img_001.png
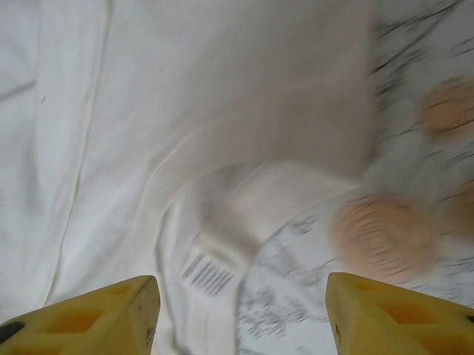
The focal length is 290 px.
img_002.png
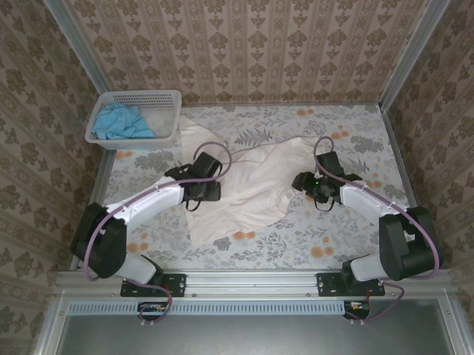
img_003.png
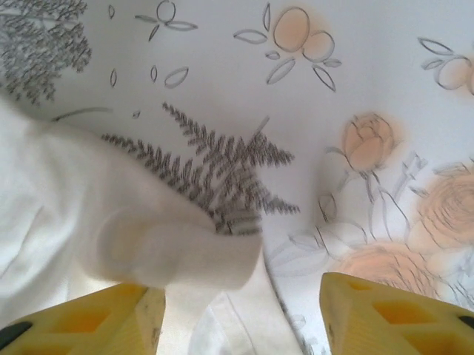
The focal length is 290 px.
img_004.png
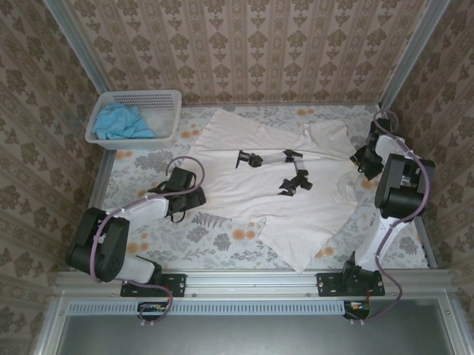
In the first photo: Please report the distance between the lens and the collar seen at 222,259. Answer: It's roughly 6.1 inches from the lens.
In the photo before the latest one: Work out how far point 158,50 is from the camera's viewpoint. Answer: That's 3.9 inches.
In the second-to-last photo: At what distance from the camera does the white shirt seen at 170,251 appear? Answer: Depth: 4.3 inches.
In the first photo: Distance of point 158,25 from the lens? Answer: Approximately 6.1 inches.
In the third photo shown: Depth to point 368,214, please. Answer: Roughly 4.0 inches.
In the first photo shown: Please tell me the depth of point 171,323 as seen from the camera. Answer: 7.0 inches, roughly.
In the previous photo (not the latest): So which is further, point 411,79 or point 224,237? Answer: My answer is point 224,237.
